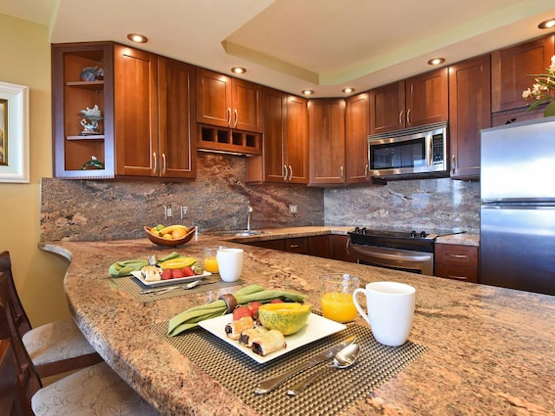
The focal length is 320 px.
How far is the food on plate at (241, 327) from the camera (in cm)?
63.4
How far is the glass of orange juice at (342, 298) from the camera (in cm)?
77.9
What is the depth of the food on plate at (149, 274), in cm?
112.2
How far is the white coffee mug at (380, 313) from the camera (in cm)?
62.5
